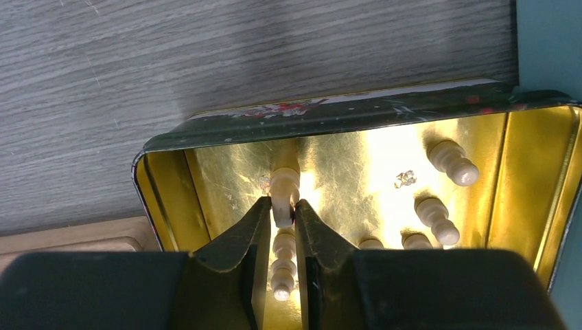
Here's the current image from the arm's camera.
In terms of distance to the camera, between pixel (51, 172) and pixel (176, 153) the larger belongs to pixel (51, 172).
From the viewpoint of this photo, pixel (574, 194) is 4.3 inches away.
Pixel (528, 53) lies at roughly 4.9 inches from the camera.
